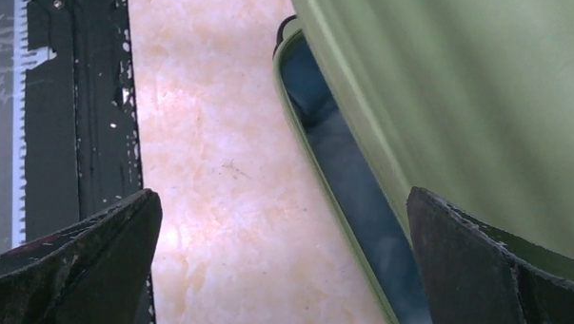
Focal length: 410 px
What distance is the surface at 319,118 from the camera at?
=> 0.419 m.
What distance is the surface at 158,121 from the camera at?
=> 0.438 m.
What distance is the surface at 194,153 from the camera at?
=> 0.427 m.
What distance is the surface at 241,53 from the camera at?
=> 0.457 m.
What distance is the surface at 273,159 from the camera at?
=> 0.423 m.
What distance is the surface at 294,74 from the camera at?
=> 0.353 m.
